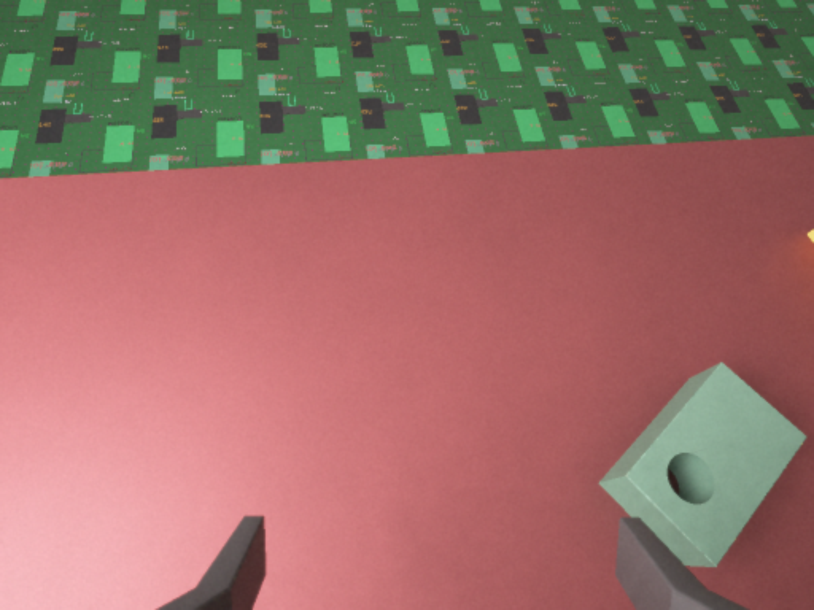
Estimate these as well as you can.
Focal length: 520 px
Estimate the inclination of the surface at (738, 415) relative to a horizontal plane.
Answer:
Roughly 0°.
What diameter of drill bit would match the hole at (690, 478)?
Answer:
Roughly 19 millimetres.
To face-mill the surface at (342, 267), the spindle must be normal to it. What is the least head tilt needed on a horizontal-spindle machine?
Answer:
Roughly 90°.
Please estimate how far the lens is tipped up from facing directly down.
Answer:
Roughly 26°.
